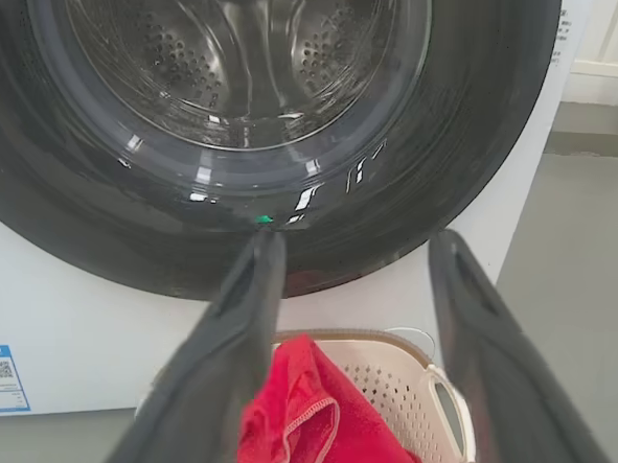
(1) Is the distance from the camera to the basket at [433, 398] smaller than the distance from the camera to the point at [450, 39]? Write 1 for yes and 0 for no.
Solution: 0
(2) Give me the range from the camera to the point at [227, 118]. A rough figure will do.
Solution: 47 centimetres
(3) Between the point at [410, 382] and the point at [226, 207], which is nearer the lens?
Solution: The point at [226, 207]
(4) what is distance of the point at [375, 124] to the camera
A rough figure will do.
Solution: 47 centimetres
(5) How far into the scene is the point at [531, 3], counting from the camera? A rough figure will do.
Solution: 38 centimetres
